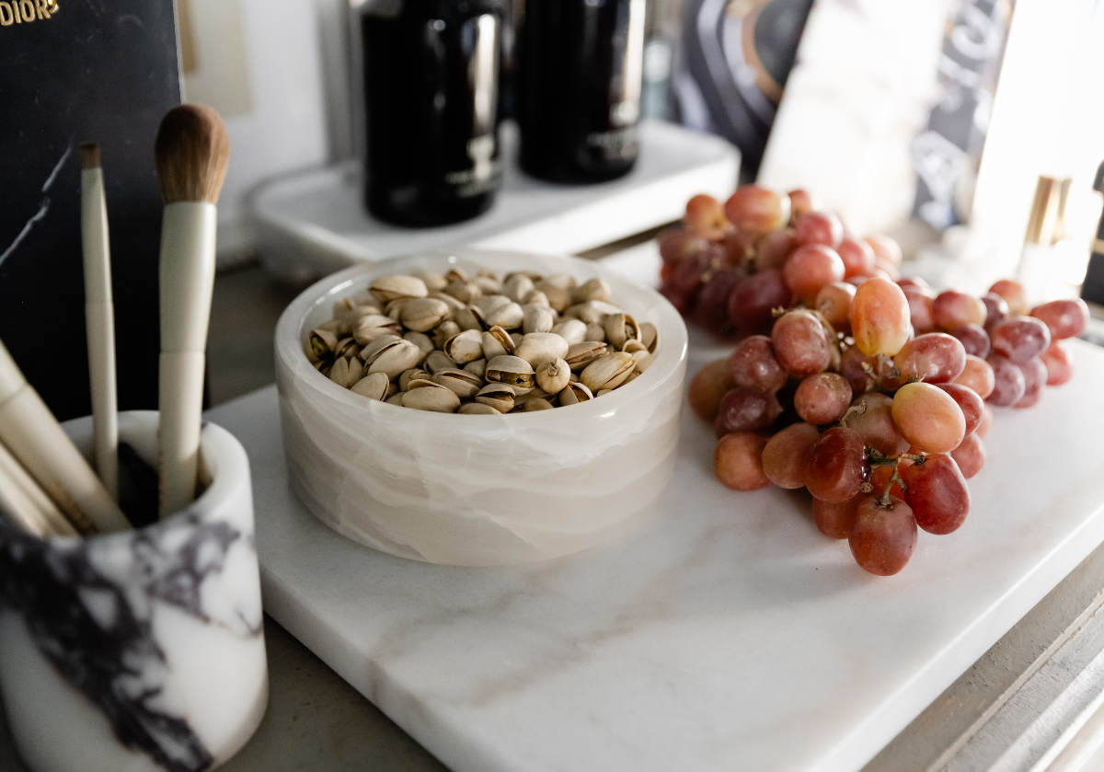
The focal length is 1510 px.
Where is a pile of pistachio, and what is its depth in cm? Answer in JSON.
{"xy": [481, 342], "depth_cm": 52.7}
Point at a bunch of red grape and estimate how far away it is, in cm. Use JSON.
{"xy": [873, 389], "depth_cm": 54.8}
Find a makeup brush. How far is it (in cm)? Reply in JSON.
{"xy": [184, 284], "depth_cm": 42.8}
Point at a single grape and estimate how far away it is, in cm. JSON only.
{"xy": [879, 317], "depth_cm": 53.9}
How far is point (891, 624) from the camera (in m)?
0.496
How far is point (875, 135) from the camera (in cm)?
84.7
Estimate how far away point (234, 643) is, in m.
0.443
